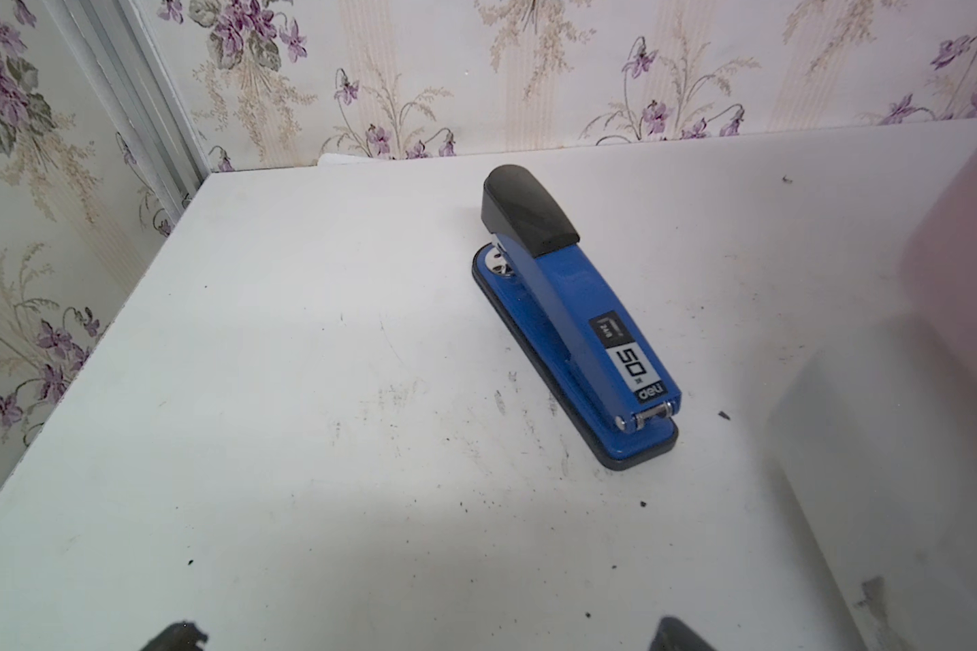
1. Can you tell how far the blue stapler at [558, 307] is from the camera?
0.201 metres
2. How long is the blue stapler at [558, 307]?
0.145 metres
